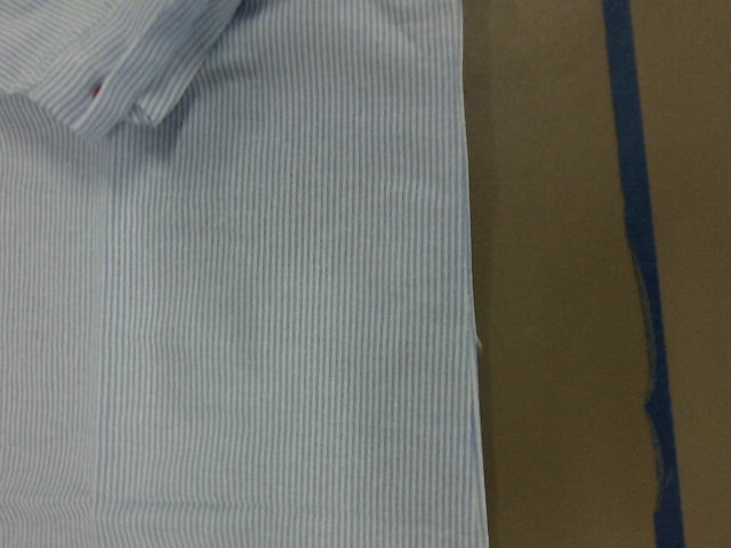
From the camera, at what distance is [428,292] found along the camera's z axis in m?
0.20

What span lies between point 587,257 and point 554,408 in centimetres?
5.9

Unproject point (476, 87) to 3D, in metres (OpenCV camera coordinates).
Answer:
(0.043, -0.073, 0.207)

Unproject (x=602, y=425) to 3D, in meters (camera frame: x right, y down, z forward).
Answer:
(0.088, 0.057, 0.198)

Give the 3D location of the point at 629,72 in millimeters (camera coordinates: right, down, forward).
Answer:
(99, -75, 198)

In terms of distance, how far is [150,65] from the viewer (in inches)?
8.47

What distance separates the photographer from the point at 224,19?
0.703 ft

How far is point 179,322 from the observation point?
22.1cm

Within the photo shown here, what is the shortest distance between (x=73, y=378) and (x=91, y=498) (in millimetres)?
51

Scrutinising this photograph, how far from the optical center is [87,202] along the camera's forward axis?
229 mm

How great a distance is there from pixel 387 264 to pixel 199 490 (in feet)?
0.40

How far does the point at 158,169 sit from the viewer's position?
0.22 meters

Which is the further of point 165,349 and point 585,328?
point 165,349

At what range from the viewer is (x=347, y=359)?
0.21 metres

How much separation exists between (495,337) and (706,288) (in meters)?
0.08

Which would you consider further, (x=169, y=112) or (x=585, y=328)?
(x=169, y=112)

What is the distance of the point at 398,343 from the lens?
8.18 inches

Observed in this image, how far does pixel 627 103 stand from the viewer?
198 mm

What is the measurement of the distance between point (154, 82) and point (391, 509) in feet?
0.65

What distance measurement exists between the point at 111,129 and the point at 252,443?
5.75 inches
